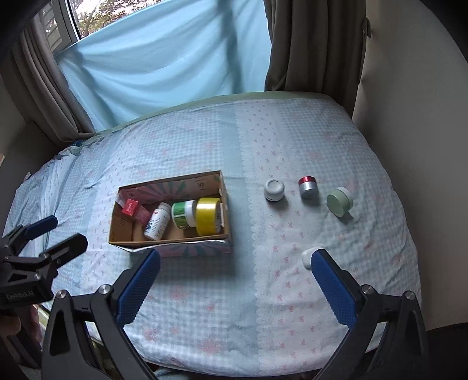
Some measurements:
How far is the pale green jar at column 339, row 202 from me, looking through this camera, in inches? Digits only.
15.4
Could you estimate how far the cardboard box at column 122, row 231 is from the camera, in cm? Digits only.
43.4
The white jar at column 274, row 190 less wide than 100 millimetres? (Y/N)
Y
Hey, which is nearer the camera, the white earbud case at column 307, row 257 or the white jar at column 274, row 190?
white earbud case
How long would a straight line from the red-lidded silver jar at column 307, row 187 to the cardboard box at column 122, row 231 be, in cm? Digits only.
52.0
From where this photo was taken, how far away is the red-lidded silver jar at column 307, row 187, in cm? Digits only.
43.5
